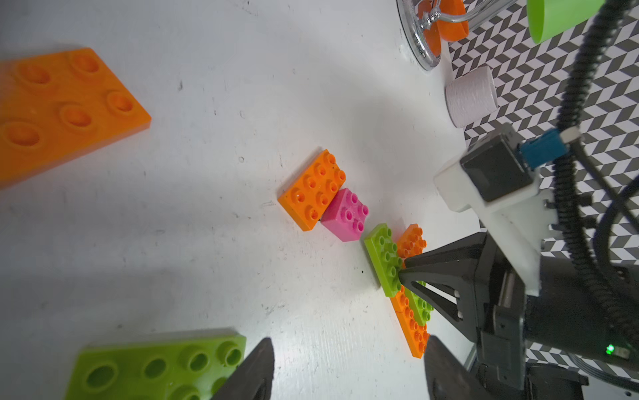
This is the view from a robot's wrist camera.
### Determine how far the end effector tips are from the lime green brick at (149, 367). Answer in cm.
8.2 cm

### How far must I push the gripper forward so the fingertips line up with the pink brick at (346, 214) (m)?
0.101 m

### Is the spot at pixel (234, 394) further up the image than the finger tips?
no

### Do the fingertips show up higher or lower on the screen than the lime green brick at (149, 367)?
higher

